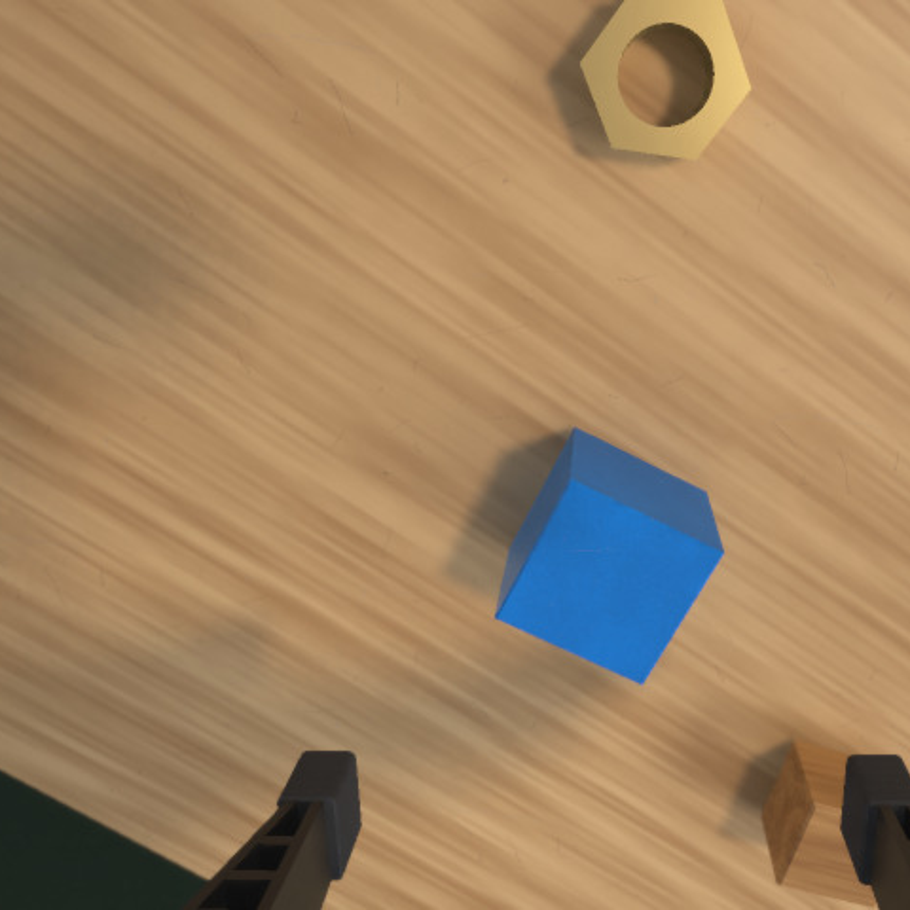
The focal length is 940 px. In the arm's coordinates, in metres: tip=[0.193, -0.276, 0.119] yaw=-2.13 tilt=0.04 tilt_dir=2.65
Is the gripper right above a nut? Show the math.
Nut: at (713, 52)
Where the gripper would land: (600, 659)
Error right in the picture ~ 0.023 m
Error up in the picture ~ 0.133 m
Picture right, in the arm's axes = (cos(yaw), sin(yaw)) = (cos(-2.13), sin(-2.13)) = (-0.531, -0.848)
Picture up, in the arm's axes = (-sin(yaw), cos(yaw)) = (0.848, -0.531)
Move = error right * picture right + error up * picture up = 0.023 * (-0.531, -0.848) + 0.133 * (0.848, -0.531) = (0.101, -0.090) m
Goal = tip + move = (0.193, -0.276) + (0.101, -0.090) = (0.294, -0.366) m
Distance to move = sqrt(0.101**2 + (-0.090)**2) = 0.135 m
Lined up (within 0.02 m)? 0.135 >= 0.02, so no
